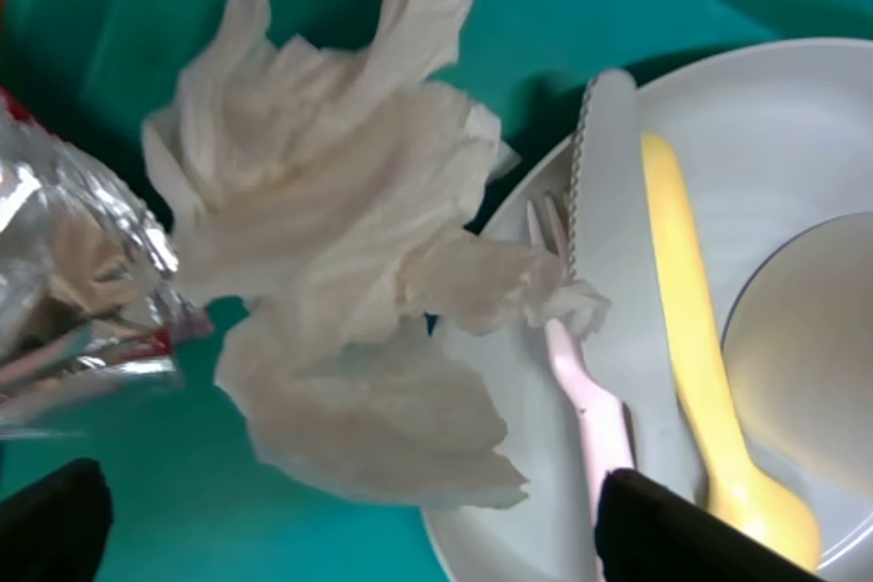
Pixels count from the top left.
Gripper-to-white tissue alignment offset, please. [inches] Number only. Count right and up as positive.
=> [-0.2, +1.7]
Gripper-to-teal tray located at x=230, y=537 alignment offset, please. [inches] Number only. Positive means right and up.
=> [-1.4, -2.9]
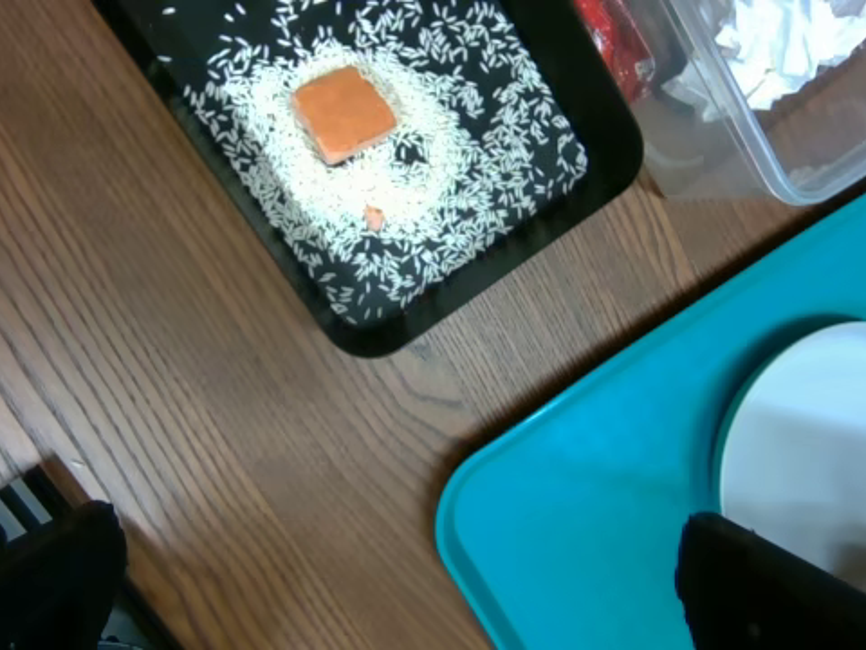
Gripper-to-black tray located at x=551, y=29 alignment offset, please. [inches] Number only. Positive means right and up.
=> [+3.0, +3.1]
